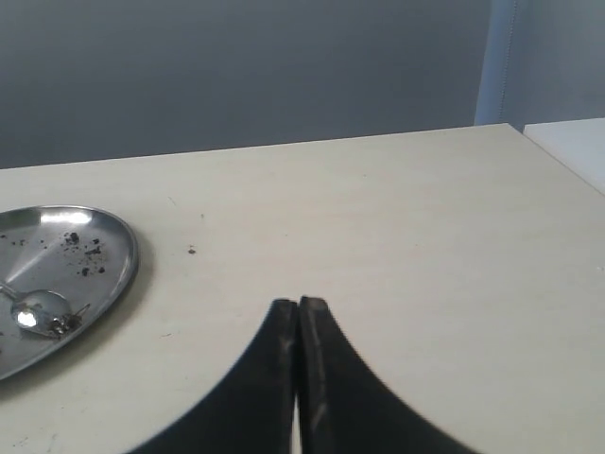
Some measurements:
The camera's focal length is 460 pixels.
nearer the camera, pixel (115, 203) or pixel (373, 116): Pixel (115, 203)
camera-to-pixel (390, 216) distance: 496 millimeters
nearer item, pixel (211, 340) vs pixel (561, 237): Pixel (211, 340)
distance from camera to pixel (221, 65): 855 millimeters
